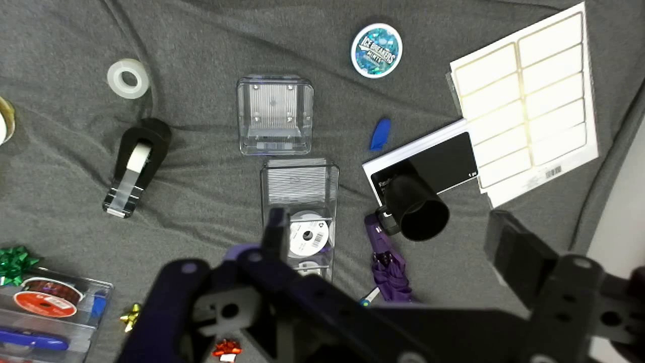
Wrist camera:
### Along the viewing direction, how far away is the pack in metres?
0.681

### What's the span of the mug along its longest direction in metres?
0.124

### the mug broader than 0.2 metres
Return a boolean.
False

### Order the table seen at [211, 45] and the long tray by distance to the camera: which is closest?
table

